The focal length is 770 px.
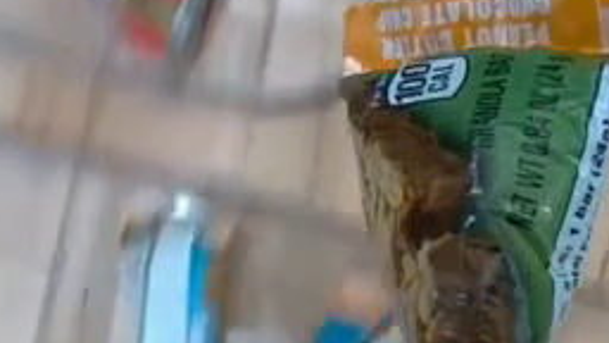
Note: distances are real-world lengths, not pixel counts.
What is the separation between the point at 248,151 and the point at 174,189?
1.12 inches

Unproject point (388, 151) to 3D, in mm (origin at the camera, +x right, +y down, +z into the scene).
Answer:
(10, -2, 93)

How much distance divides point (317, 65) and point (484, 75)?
18.3cm

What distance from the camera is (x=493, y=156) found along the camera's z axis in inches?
3.53

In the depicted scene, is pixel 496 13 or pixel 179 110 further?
pixel 179 110

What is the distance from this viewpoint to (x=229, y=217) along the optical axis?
0.894 ft

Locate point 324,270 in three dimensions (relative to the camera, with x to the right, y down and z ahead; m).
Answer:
(0.008, 0.035, 0.271)

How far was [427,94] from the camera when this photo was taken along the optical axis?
9.5 centimetres

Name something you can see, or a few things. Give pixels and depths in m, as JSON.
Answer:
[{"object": "green-and-orange granola bar", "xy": [500, 167], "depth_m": 0.089}]

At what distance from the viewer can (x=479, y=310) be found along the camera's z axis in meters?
0.083

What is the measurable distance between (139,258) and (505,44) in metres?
0.197

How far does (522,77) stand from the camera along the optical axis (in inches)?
3.62

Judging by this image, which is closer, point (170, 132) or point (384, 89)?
point (384, 89)

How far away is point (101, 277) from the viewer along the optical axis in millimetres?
275

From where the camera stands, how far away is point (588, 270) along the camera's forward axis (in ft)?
0.888

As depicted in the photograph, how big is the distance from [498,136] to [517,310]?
0.069 ft

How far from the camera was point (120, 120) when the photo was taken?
0.277 m
